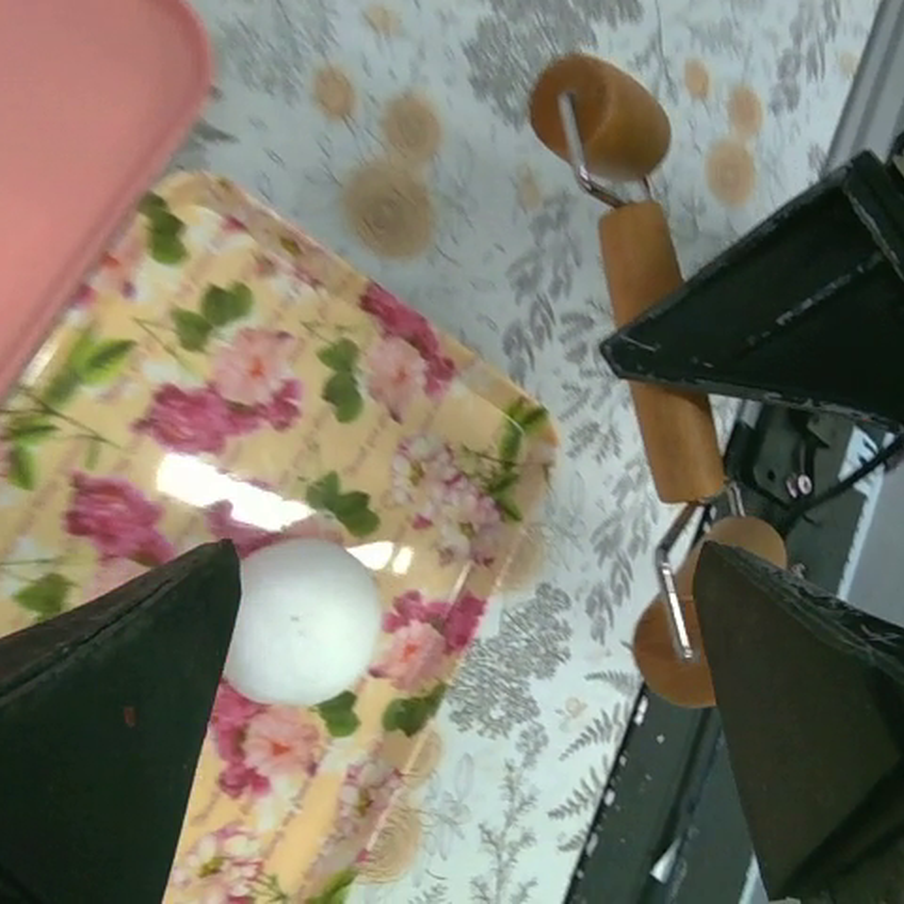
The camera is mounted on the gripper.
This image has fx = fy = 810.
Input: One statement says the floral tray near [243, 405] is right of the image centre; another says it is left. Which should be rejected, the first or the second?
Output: the first
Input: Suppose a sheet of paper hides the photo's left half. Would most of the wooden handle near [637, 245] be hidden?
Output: no
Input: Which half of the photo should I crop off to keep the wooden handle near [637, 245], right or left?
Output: left
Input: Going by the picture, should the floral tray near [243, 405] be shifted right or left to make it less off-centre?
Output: right
